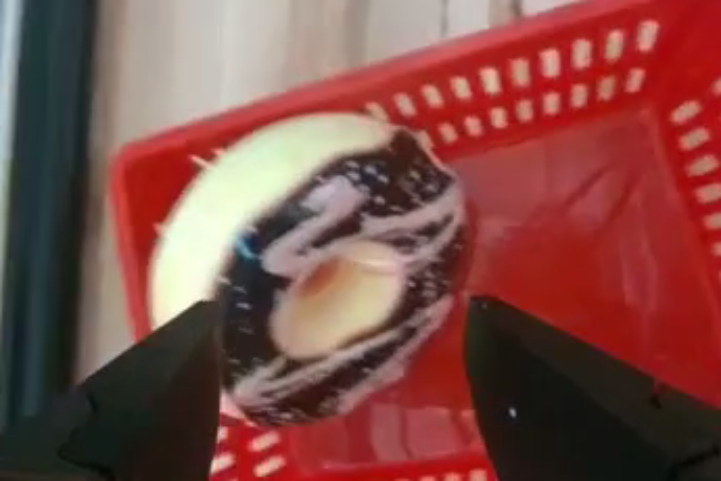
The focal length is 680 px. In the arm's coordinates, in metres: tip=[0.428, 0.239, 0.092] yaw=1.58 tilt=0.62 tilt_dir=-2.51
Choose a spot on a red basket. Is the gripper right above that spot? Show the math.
Red basket: at (617, 116)
Spot straight below the gripper: (439, 318)
Error right in the picture ≈ 0.047 m
Error up in the picture ≈ 0.056 m
Picture right, in the arm's axes = (cos(yaw), sin(yaw)) = (cos(1.58), sin(1.58)) = (-0.009, 1.000)
Picture up, in the arm's axes = (-sin(yaw), cos(yaw)) = (-1.000, -0.009)
Move = error right × picture right + error up × picture up = 0.047 × (-0.009, 1.000) + 0.056 × (-1.000, -0.009) = (-0.056, 0.046) m
Target = tip + move = (0.428, 0.239) + (-0.056, 0.046) = (0.372, 0.285) m
Distance to move = √((-0.056)² + 0.046²) = 0.072 m
Lined up (within 0.02 m)? 0.072 ≥ 0.02, so no
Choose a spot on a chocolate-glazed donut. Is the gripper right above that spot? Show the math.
Chocolate-glazed donut: at (381, 199)
Spot straight below the gripper: (439, 318)
Error right in the picture ≈ -0.006 m
Error up in the picture ≈ 0.027 m
Picture right, in the arm's axes = (cos(yaw), sin(yaw)) = (cos(1.58), sin(1.58)) = (-0.009, 1.000)
Picture up, in the arm's axes = (-sin(yaw), cos(yaw)) = (-1.000, -0.009)
Move = error right × picture right + error up × picture up = -0.006 × (-0.009, 1.000) + 0.027 × (-1.000, -0.009) = (-0.027, -0.006) m
Target = tip + move = (0.428, 0.239) + (-0.027, -0.006) = (0.401, 0.233) m
Distance to move = √((-0.027)² + (-0.006)²) = 0.028 m
Lined up (within 0.02 m)? 0.028 ≥ 0.02, so no
